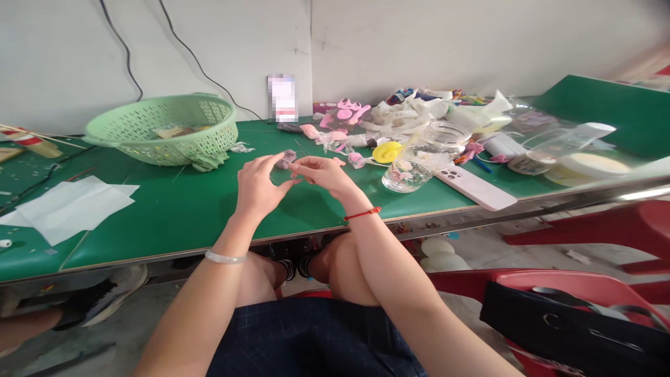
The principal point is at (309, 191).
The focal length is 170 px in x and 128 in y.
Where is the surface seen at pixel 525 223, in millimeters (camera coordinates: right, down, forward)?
(1465, 288, 1128)

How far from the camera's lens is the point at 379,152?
1.263ft

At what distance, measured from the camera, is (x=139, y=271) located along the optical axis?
2.120 feet

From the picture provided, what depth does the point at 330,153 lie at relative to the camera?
451mm

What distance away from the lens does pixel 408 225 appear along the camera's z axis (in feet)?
3.552

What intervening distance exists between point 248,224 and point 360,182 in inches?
10.23

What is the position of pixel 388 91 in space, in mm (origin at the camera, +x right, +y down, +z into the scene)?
(313, -535, 674)

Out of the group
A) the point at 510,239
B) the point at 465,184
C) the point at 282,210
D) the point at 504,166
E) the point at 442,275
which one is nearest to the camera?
the point at 282,210

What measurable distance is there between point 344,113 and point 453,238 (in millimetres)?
1152

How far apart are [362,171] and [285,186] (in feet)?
0.704

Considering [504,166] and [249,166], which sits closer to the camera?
[249,166]

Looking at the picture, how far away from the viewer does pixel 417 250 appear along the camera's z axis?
98.8cm

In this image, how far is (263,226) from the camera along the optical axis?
31.0 cm

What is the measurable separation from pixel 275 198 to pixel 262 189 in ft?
0.106

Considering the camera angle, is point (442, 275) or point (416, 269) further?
point (442, 275)

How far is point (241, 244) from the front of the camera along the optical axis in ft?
0.776

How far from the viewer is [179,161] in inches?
14.96

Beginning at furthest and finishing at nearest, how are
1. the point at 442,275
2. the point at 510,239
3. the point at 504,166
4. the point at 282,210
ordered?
the point at 510,239 > the point at 442,275 > the point at 504,166 > the point at 282,210

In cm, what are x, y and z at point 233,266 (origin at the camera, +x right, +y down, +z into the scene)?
(-10.6, 13.5, 22.6)

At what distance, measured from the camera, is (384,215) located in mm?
322

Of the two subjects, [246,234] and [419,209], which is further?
[419,209]

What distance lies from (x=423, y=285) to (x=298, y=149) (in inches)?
17.18

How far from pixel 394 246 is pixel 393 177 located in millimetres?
179
